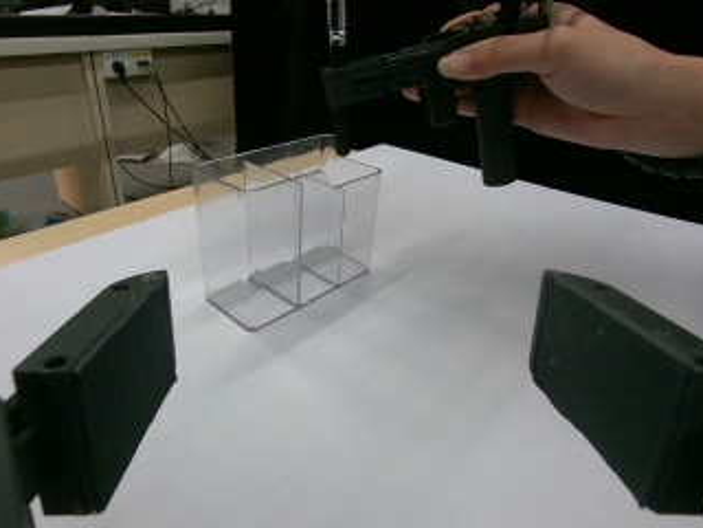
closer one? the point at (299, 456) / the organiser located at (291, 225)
The point at (299, 456) is in front.
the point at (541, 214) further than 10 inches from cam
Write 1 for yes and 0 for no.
1
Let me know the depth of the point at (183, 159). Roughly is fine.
It's 215 centimeters away.
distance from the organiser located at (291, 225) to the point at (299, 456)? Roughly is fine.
14 centimeters
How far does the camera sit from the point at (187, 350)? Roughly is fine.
It's roughly 30 centimeters from the lens.
